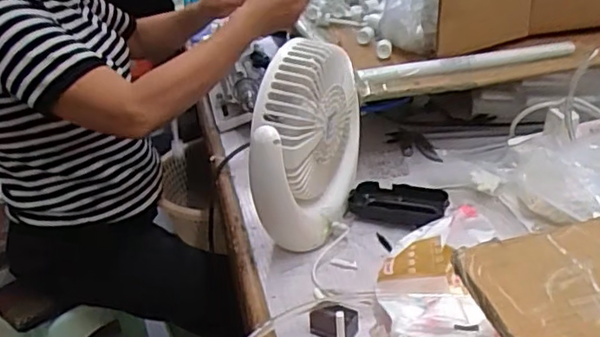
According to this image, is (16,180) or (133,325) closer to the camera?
(16,180)

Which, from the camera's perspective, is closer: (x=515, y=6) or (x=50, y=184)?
(x=515, y=6)

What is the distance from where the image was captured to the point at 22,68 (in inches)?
29.73

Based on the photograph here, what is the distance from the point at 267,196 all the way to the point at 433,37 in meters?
0.353

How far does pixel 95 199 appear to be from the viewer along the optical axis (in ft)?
3.107

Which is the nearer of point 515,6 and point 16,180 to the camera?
point 515,6

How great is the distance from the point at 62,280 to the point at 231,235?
1.426ft

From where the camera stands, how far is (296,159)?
581 millimetres

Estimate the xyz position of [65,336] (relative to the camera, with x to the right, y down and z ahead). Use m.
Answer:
(-0.406, 0.290, 1.055)

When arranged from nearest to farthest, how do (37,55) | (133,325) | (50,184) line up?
(37,55), (50,184), (133,325)

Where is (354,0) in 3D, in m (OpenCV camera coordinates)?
(0.090, -0.278, 0.980)

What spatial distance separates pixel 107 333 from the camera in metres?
1.570

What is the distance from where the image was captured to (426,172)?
79.1 cm

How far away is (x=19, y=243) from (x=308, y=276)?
1.853ft

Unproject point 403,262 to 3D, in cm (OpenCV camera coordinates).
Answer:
(9.6, 8.6, 55.9)

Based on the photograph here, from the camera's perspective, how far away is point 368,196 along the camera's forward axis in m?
0.719

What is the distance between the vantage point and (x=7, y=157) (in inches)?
35.62

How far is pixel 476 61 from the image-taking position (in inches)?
30.25

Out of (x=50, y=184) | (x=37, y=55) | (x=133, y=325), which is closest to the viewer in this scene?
(x=37, y=55)

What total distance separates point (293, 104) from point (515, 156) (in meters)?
0.290

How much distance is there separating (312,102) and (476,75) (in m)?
0.286

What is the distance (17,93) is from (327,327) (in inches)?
20.36

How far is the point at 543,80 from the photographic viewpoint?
0.873 meters
